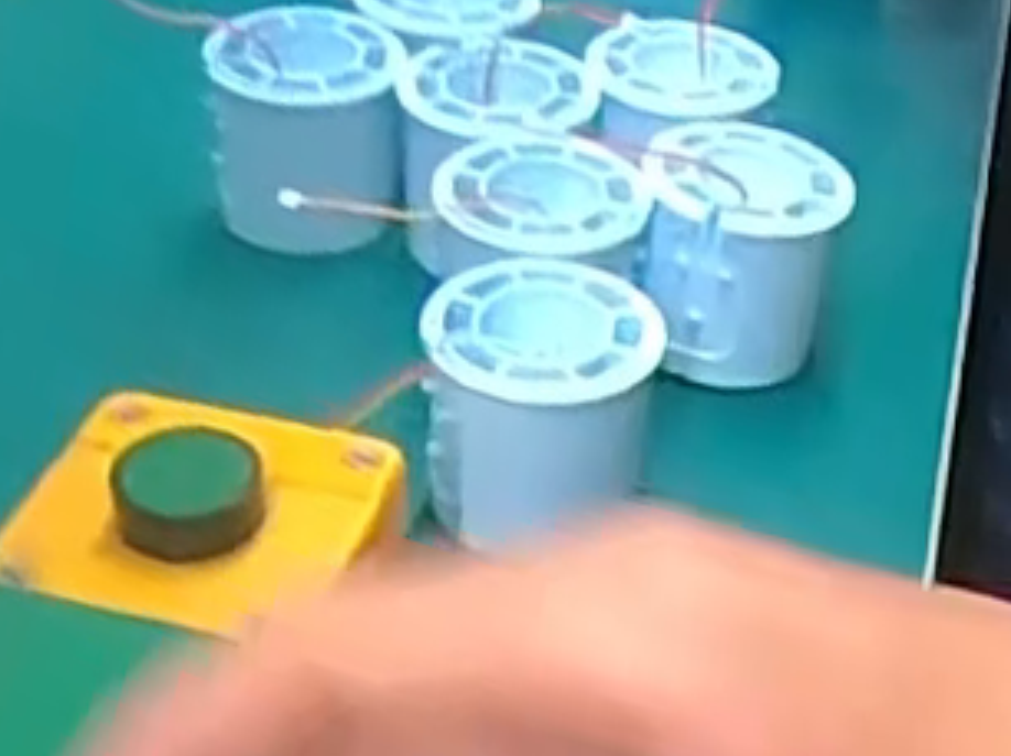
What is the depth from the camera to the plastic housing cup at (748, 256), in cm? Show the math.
Edge pixels: (747, 121), (747, 392)
Actual size parallel to the image plane ≈ 7.3 cm
Size in the image = 392 - 121 = 271 px
Focal length ≈ 1910 px
Depth = focal length · actual size / size in the image = 1910 · 7.3 / 271 = 51.5 cm
